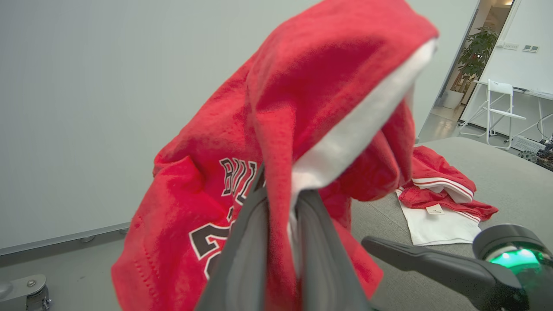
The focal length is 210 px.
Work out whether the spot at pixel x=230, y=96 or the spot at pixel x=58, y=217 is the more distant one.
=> spot at pixel x=58, y=217
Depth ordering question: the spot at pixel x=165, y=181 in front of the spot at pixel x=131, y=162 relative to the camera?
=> yes
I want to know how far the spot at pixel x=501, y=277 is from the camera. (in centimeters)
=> 10.2
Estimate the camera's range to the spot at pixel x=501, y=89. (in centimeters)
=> 266.2
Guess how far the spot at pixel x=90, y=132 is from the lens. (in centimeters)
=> 44.6
